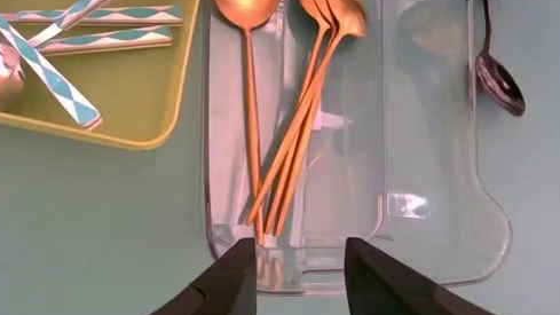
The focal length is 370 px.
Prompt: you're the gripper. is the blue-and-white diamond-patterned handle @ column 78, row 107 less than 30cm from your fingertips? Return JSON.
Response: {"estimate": true}

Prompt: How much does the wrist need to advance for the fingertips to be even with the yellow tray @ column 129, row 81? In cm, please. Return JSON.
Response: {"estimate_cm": 16.1}

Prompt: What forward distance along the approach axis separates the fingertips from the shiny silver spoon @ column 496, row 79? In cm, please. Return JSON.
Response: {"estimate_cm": 24.9}

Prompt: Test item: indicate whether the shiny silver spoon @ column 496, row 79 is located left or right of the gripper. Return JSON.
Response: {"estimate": "right"}

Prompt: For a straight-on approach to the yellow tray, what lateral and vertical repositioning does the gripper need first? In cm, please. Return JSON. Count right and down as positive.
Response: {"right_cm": -9.9, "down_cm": -4.1}

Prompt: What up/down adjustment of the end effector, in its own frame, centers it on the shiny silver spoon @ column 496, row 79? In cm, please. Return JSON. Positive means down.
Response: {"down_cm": -3.9}

